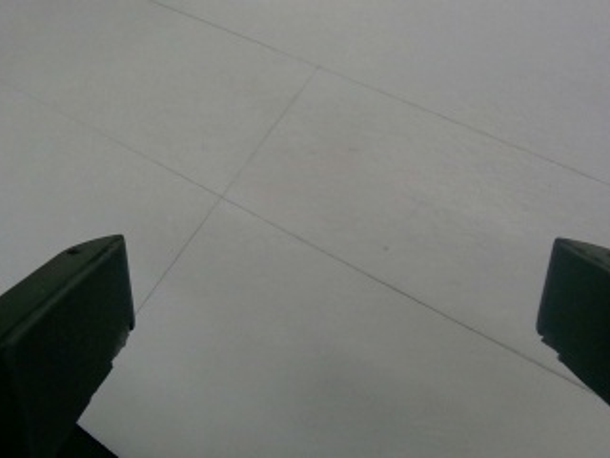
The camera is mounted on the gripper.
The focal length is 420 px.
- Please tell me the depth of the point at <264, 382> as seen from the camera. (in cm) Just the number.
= 16.2
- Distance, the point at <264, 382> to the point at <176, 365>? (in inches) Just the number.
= 1.4
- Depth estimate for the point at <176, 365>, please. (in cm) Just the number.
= 16.5
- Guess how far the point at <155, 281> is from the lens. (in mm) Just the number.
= 179
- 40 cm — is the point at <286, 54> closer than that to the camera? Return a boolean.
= True
